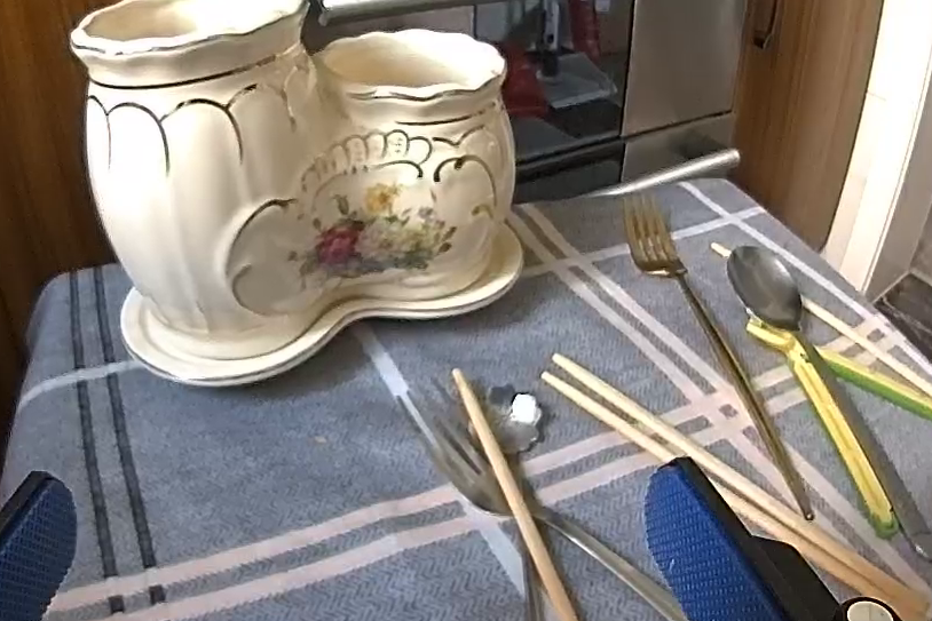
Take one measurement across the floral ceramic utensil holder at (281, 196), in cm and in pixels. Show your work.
True span ≈ 15.8 cm
Edges: (95, 199), (510, 142)
Span in pixels = √((510 − 95)² + (199 − 142)²) = 419 px
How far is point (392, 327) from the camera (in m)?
0.316
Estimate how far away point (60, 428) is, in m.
0.270
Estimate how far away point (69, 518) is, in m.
0.103
